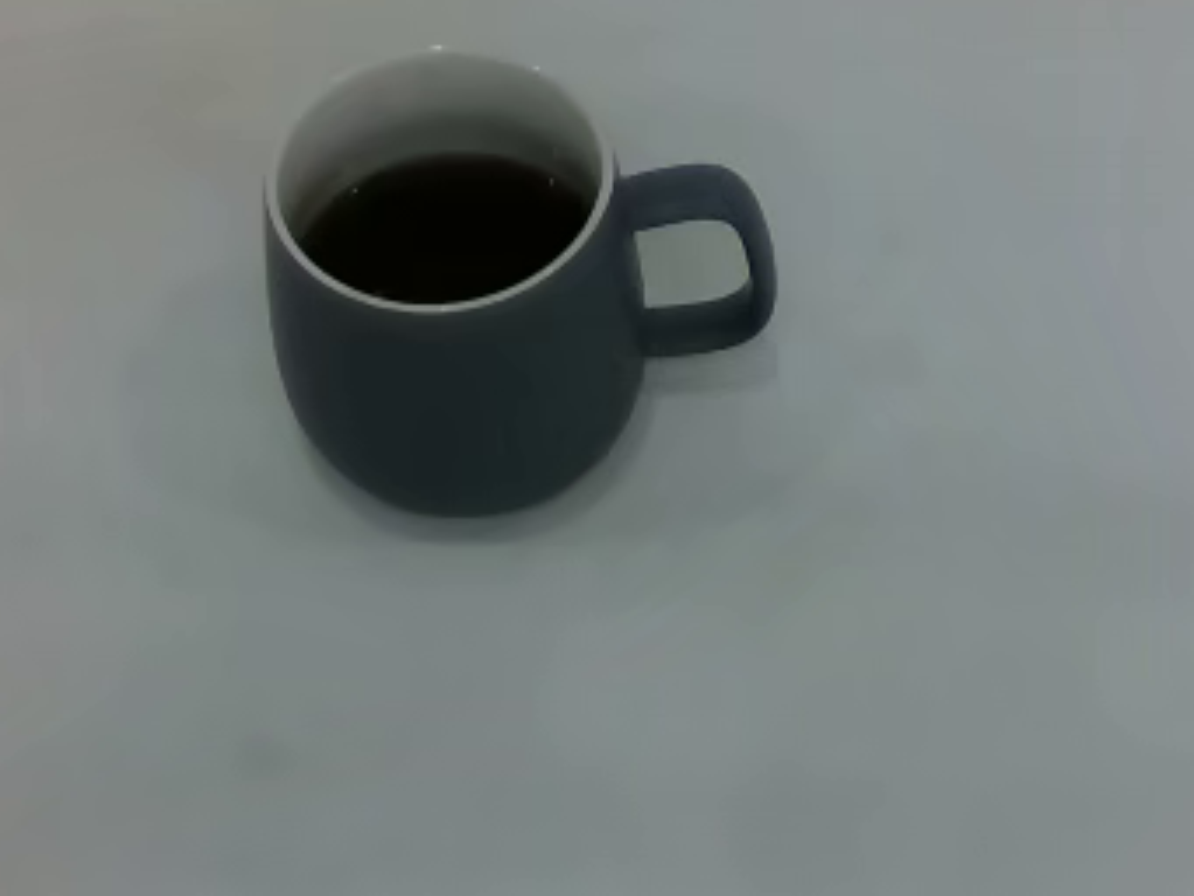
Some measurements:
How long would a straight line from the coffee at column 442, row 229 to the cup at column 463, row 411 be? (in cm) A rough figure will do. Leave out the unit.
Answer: 6
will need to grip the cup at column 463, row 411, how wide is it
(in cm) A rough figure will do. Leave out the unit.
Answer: 11
